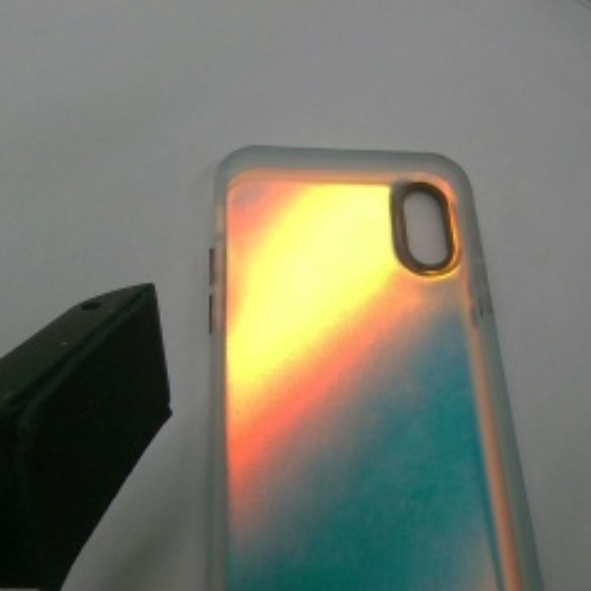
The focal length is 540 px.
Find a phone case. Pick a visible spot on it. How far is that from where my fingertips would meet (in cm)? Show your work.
Where the fingertips would meet: at (419, 305), depth ≈ 11.2 cm
Phone case: at (353, 397), depth ≈ 13.8 cm
Ahead = object depth − fingertip depth = 13.8 − 11.2 = 2.6 cm
Right of the fingertips ≈ -1.5 cm
Down from the fingertips ≈ 2.4 cm
Distance = √(ahead² + right² + down²) = √(2.6² + (-1.5)² + 2.4²) = 3.8 cm
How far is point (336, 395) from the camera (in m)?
0.14
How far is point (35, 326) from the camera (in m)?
0.13
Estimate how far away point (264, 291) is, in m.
0.14
